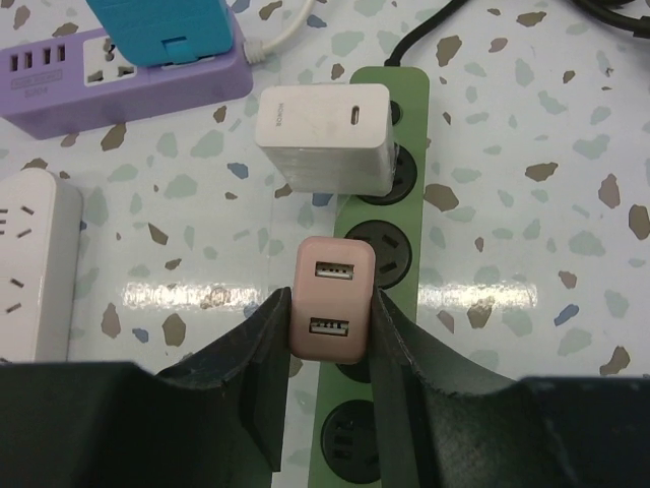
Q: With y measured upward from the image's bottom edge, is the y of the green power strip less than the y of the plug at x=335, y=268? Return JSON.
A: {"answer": "no"}
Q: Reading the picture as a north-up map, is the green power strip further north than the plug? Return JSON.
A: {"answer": "yes"}
